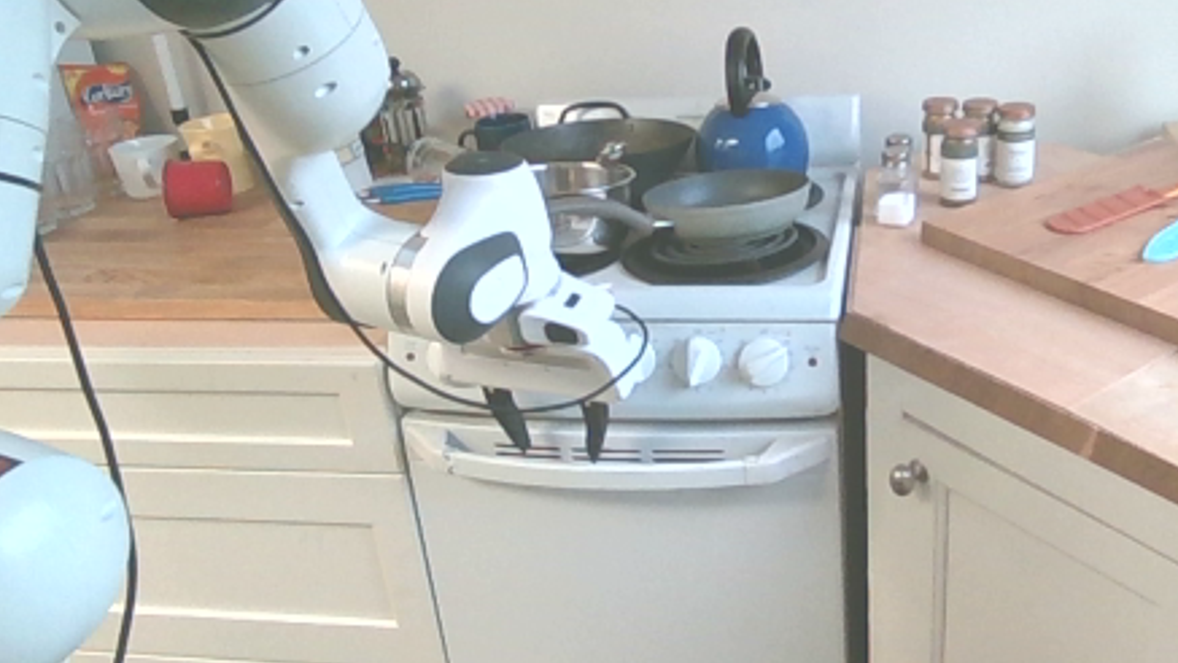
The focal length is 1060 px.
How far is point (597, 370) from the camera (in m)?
0.998
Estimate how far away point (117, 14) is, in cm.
54.3
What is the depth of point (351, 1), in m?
0.686
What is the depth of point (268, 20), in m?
0.647
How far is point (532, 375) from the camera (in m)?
1.033
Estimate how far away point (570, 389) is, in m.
1.025
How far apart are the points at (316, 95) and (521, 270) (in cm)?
25.8
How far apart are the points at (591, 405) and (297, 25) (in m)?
0.496
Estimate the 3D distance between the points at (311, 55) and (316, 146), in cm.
8.1
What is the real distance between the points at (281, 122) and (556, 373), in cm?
39.3
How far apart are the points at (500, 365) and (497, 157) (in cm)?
22.9
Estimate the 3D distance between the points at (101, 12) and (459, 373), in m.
0.581
